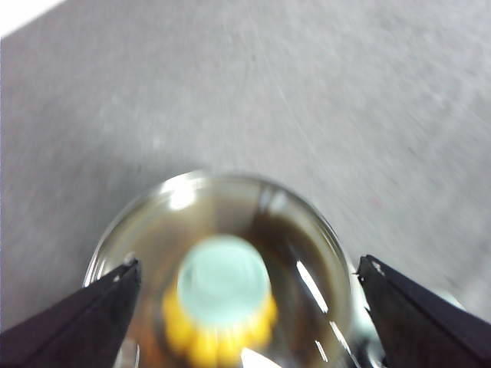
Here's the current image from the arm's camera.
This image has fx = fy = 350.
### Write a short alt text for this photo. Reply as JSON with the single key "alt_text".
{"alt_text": "Blurry close-up of a shiny round metal container holding a pale green and yellow object, on a grey surface, with dark gripper fingers at the lower edges."}

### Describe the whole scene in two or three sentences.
A shiny, round metal container sits on a plain grey surface, with a pale green and yellow object inside it. Dark gripper fingers reach in from the lower left and lower right. The view is out of focus, and most of the surface around the container is bare.

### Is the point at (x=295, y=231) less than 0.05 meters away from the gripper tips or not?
nope

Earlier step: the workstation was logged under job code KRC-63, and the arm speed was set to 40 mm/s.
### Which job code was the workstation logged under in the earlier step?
KRC-63

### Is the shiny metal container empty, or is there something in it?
It is not empty; there is something in it.

